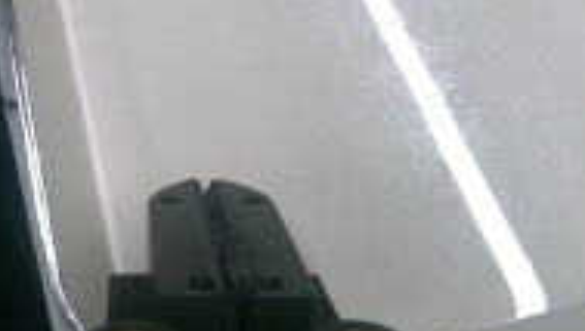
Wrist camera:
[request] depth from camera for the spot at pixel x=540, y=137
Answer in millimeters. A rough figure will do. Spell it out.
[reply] one hundred thirty-three millimetres
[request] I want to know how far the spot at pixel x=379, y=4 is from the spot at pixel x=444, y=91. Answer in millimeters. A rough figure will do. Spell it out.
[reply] twenty-two millimetres
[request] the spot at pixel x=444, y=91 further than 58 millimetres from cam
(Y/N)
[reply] Y
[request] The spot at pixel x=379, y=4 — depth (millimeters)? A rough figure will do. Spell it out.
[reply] one hundred forty-two millimetres
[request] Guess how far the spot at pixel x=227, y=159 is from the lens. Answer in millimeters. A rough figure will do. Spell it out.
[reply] one hundred twenty-four millimetres
